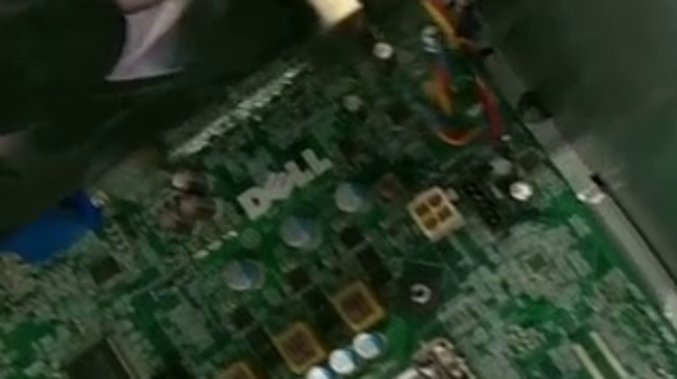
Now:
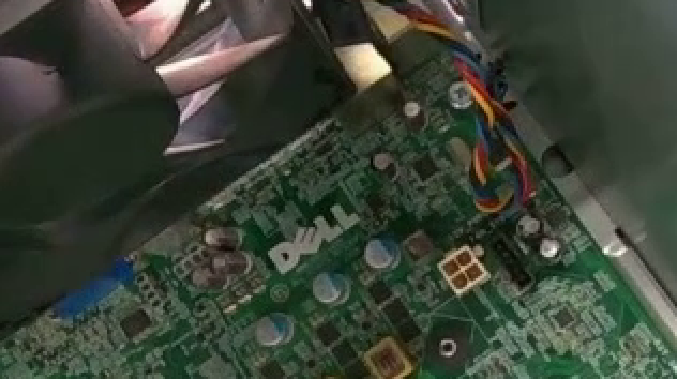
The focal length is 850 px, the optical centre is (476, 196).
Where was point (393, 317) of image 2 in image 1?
[365, 264]
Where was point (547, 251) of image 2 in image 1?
[519, 193]
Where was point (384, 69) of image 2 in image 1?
[353, 6]
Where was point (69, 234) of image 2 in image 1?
[25, 162]
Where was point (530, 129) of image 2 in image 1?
[505, 75]
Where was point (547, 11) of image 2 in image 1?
out of view
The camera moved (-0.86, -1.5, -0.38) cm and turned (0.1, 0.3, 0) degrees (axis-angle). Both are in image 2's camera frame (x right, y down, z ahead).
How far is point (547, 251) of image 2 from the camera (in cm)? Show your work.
Same point in image 1: (519, 193)
Lens distortion: small
Without the rotation = (519, 193) rotated by (-0.1, -0.3, 0) degrees = (515, 194)
Parallax in y = 194 - 251 = -57 px
Pixels from centre = 194 - 196 = -2 px
Depth = (focal length * move down - pixels from centre * move ahead) / parallax = (850 * (-1.5) - (-2) * (-0.38)) / (-57) = (-1275 - 0.76) / (-57) = -1275.76 / (-57) = 22.4 cm
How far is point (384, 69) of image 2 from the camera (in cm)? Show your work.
Same point in image 1: (353, 6)
Lens distortion: small
Without the rotation = (353, 6) rotated by (-0.1, -0.3, 0) degrees = (349, 7)
Parallax in y = 7 - 69 = -62 px
Pixels from centre = 7 - 196 = -189 px
Depth = (focal length * move down - pixels from centre * move ahead) / parallax = (850 * (-1.5) - (-189) * (-0.38)) / (-62) = (-1275 - 71.82) / (-62) = -1346.82 / (-62) = 21.7 cm
